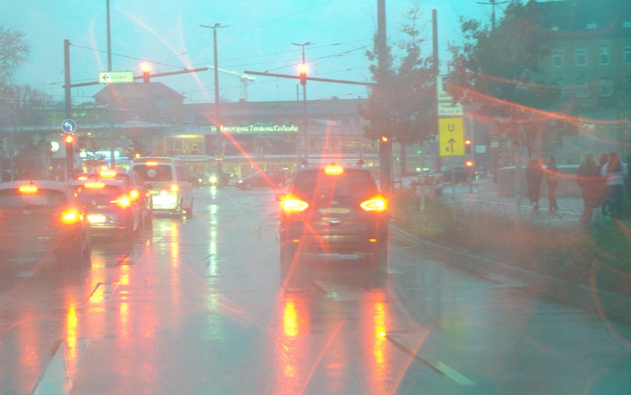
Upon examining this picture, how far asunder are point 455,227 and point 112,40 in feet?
97.6

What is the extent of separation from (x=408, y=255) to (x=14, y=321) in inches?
427

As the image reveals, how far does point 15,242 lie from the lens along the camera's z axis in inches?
738

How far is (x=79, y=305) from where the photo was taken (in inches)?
745

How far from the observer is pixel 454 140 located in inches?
1056

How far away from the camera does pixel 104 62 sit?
50.7 meters

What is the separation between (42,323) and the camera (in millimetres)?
18801

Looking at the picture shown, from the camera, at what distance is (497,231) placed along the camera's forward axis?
21.7 metres

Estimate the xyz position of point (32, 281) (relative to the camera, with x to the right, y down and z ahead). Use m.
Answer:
(-4.54, 1.34, 18.75)

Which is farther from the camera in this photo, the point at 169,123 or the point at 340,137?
the point at 169,123

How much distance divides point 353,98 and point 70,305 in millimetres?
10316

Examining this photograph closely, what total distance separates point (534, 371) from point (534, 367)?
93 millimetres

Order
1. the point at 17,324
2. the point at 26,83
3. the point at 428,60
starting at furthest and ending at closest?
the point at 26,83 → the point at 428,60 → the point at 17,324

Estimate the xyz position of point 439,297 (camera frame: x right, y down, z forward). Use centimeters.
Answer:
(283, 226, 2678)

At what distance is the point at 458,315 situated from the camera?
88.2ft

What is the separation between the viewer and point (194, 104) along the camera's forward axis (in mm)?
51441

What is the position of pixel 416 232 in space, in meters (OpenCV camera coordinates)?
(2.33, 0.80, 26.97)

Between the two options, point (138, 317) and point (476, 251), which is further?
point (138, 317)

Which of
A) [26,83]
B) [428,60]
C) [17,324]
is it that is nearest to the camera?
[17,324]

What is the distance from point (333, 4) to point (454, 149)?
14.0 ft

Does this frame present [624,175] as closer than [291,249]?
No

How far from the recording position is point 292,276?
62.1 ft

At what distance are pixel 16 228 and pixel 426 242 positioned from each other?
432 inches
